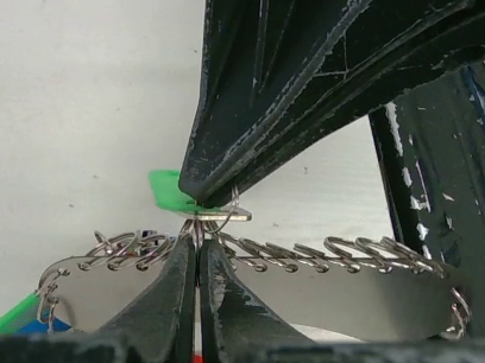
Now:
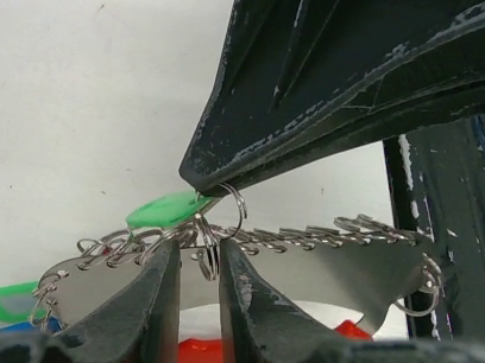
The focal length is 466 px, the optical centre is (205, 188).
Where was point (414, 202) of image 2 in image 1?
[405, 168]
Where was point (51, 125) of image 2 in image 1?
[7, 138]
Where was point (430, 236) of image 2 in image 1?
[426, 205]
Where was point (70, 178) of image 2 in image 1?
[34, 195]
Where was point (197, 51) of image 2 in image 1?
[156, 32]
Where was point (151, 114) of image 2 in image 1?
[113, 111]
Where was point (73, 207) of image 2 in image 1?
[41, 226]
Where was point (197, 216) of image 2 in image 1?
moved
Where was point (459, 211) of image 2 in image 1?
[454, 172]
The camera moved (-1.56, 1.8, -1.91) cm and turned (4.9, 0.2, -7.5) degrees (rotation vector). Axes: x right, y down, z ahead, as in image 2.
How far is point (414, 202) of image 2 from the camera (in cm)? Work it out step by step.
Same point in image 1: (405, 168)
Lens distortion: small
Corrected for the turn = (405, 168) rotated by (-4.9, -0.2, 7.5) degrees = (402, 234)
Parallax in y = 234 - 202 = 32 px
Pixels from centre = 234 - 188 = 46 px
Depth = (focal length × move down - pixels from centre × move ahead) / parallax = (466 × 1.8 - 46 × (-1.91)) / 32 = (838.8 - (-87.86)) / 32 = 926.66 / 32 = 29.0 cm
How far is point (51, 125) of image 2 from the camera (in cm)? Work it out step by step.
Same point in image 1: (7, 138)
Lens distortion: small
Corrected for the turn = (7, 138) rotated by (-4.9, -0.2, 7.5) degrees = (12, 153)
Parallax in x = 12 - 51 = -39 px
Pixels from centre = 12 - 205 = -193 px
Depth = (focal length × move right - pixels from centre × move ahead) / parallax = (466 × (-1.56) - (-193) × (-1.91)) / (-39) = (-726.96 - 368.63) / (-39) = -1095.59 / (-39) = 28.1 cm
